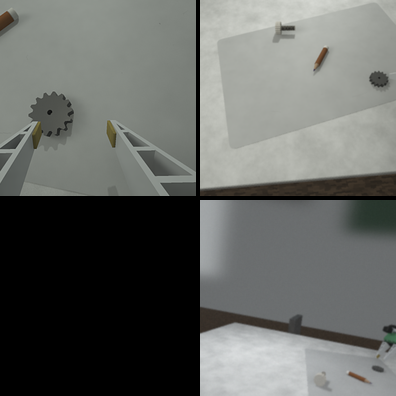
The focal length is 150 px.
Prompt: Judging from the image, how far is point x=69, y=164 from the gear at x=56, y=116? Report lengths in centimeters.
Response: 4.7 cm

Prompt: Taking depth into account, what's the distance between point x=152, y=88 and point x=44, y=45? Report lengths in centimeters.
Response: 14.1 cm

Prompt: Point x=48, y=39 vs the gear at x=56, y=116: how much deeper into the scene is the first? Report lengths in centimeters.
Response: 4.9 cm

Prompt: Please give distance of point x=48, y=39 from point x=74, y=122. Report lengths in centimeters.
Response: 11.9 cm

